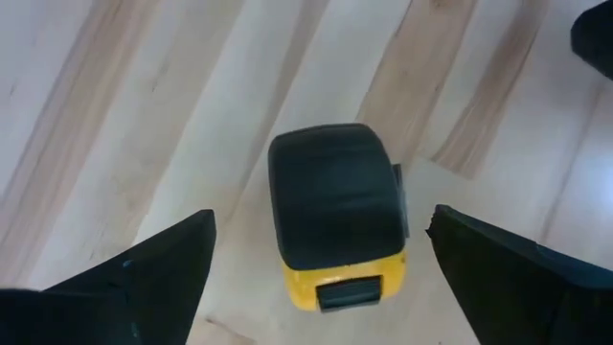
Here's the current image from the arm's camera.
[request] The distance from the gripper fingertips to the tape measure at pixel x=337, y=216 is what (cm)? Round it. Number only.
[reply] 1
